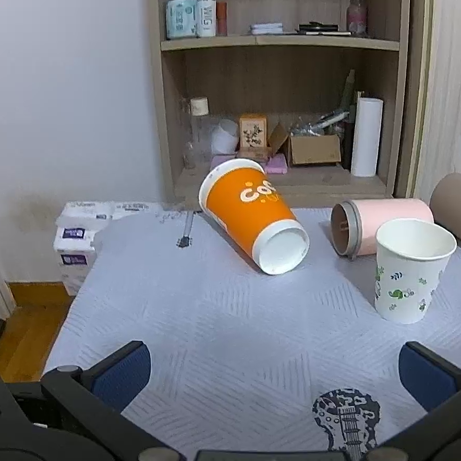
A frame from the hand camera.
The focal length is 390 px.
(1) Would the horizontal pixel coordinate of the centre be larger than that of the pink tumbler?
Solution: No.
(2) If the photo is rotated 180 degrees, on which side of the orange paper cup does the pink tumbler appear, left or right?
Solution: Left.
